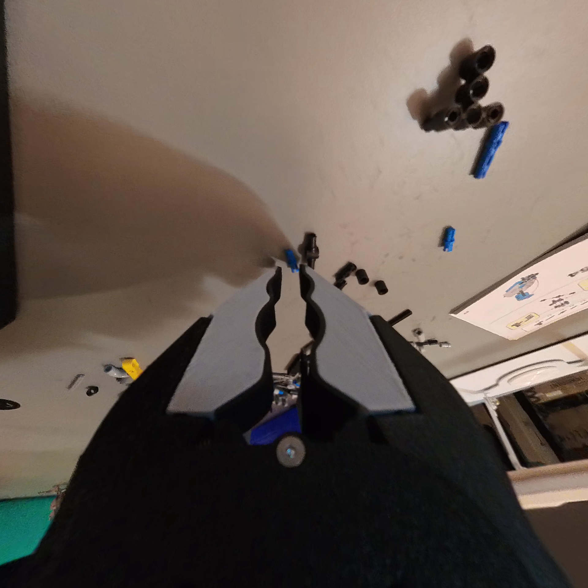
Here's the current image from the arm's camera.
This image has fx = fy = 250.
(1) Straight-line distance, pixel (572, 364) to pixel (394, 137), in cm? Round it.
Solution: ~46 centimeters
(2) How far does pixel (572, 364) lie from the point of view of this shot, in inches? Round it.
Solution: ~14 inches
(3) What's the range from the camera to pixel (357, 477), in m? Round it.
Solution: ~0.05 meters
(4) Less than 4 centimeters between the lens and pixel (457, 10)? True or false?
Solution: false
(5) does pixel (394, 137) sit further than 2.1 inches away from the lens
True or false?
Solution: true
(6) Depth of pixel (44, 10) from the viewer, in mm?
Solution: ~73 millimeters
